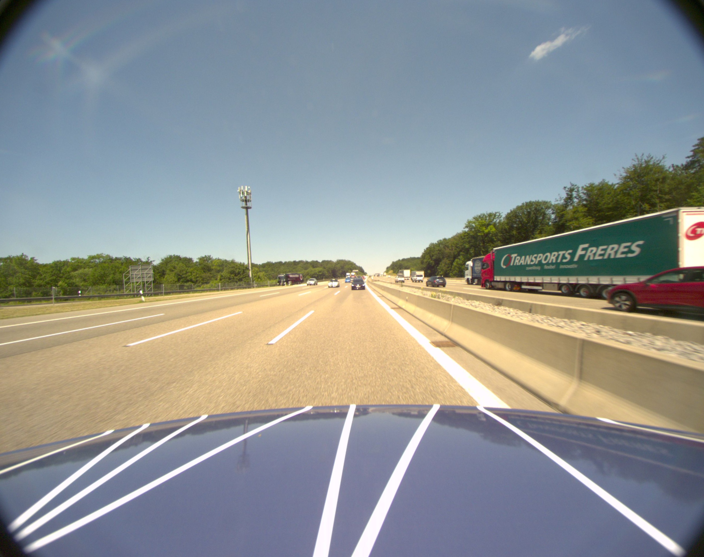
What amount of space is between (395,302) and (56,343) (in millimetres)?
12889

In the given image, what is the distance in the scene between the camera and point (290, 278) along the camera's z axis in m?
71.7

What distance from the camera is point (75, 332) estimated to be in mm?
8750

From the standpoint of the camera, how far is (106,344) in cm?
678

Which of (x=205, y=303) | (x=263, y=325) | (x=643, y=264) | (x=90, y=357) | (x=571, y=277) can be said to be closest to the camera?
(x=90, y=357)

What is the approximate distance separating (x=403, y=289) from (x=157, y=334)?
15.5 m

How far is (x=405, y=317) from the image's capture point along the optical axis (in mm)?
10015

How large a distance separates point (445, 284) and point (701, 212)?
66.1ft

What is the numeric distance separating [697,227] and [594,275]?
454cm

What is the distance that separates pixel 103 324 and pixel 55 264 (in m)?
92.4

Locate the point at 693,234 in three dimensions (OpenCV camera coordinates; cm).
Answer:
(1329, -183, 966)

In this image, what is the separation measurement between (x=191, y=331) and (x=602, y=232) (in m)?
19.9

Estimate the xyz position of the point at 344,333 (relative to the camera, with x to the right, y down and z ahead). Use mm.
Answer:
(-255, 1571, 7421)

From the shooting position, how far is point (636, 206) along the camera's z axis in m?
57.1

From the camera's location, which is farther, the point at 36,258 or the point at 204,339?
the point at 36,258

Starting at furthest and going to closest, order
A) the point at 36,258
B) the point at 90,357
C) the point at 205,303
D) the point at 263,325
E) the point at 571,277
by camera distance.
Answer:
the point at 36,258
the point at 205,303
the point at 571,277
the point at 263,325
the point at 90,357

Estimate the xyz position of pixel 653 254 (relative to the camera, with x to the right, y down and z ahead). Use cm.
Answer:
(1329, -120, 1096)

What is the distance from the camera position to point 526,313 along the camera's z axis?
6.14m

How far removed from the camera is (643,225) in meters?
11.3

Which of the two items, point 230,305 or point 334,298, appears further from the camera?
point 334,298

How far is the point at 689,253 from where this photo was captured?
978 cm

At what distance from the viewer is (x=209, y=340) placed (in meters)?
7.01

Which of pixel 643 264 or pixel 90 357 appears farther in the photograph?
pixel 643 264
